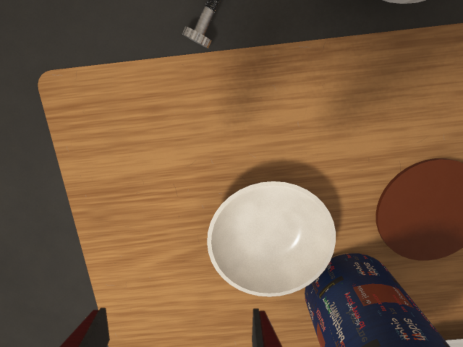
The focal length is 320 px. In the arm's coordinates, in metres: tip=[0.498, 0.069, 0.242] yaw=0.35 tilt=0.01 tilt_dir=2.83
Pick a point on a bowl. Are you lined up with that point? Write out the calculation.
Bowl: at (271, 238)
Going straight down, the gripper lands at: (208, 188)
Offset right in the picture ≈ 0.051 m
Offset up in the picture ≈ -0.041 m
Picture right, in the arm's axes = (cos(yaw), sin(yaw)) = (cos(0.35), sin(0.35)) = (0.939, 0.343)
Picture up, in the arm's axes = (-sin(yaw), cos(yaw)) = (-0.343, 0.939)
Move = offset right * picture right + offset up * picture up = 0.051 * (0.939, 0.343) + (-0.041) * (-0.343, 0.939) = (0.062, -0.021) m
New position = tip + move = (0.498, 0.069) + (0.062, -0.021) = (0.560, 0.048) m
Distance to move = sqrt(0.062^2 + (-0.021)^2) = 0.065 m
Lined up (within 0.02 m)? 0.065 >= 0.02, so no
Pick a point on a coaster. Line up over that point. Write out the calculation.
Coaster: at (423, 210)
Going straight down, the gripper lands at: (208, 188)
Offset right in the picture ≈ 0.169 m
Offset up in the picture ≈ -0.014 m
Picture right, in the arm's axes = (cos(yaw), sin(yaw)) = (cos(0.35), sin(0.35)) = (0.939, 0.343)
Picture up, in the arm's axes = (-sin(yaw), cos(yaw)) = (-0.343, 0.939)
Move = offset right * picture right + offset up * picture up = 0.169 * (0.939, 0.343) + (-0.014) * (-0.343, 0.939) = (0.163, 0.045) m
New position = tip + move = (0.498, 0.069) + (0.163, 0.045) = (0.661, 0.114) m
Distance to move = sqrt(0.163^2 + 0.045^2) = 0.169 m
Lined up to begin with (within 0.02 m)? 0.169 >= 0.02, so no
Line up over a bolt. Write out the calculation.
Bolt: at (202, 24)
Going straight down, the gripper lands at: (208, 188)
Offset right in the picture ≈ -0.002 m
Offset up in the picture ≈ 0.116 m
Picture right, in the arm's axes = (cos(yaw), sin(yaw)) = (cos(0.35), sin(0.35)) = (0.939, 0.343)
Picture up, in the arm's axes = (-sin(yaw), cos(yaw)) = (-0.343, 0.939)
Move = offset right * picture right + offset up * picture up = -0.002 * (0.939, 0.343) + 0.116 * (-0.343, 0.939) = (-0.042, 0.108) m
New position = tip + move = (0.498, 0.069) + (-0.042, 0.108) = (0.456, 0.177) m
Distance to move = sqrt((-0.042)^2 + 0.108^2) = 0.116 m
Lined up to begin with (within 0.02 m)? 0.116 >= 0.02, so no
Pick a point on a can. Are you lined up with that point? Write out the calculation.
Can: at (365, 307)
Going straight down, the gripper lands at: (208, 188)
Offset right in the picture ≈ 0.104 m
Offset up in the picture ≈ -0.055 m
Picture right, in the arm's axes = (cos(yaw), sin(yaw)) = (cos(0.35), sin(0.35)) = (0.939, 0.343)
Picture up, in the arm's axes = (-sin(yaw), cos(yaw)) = (-0.343, 0.939)
Move = offset right * picture right + offset up * picture up = 0.104 * (0.939, 0.343) + (-0.055) * (-0.343, 0.939) = (0.117, -0.016) m
New position = tip + move = (0.498, 0.069) + (0.117, -0.016) = (0.615, 0.053) m
Distance to move = sqrt(0.117^2 + (-0.016)^2) = 0.118 m
Lined up (within 0.02 m)? 0.118 >= 0.02, so no
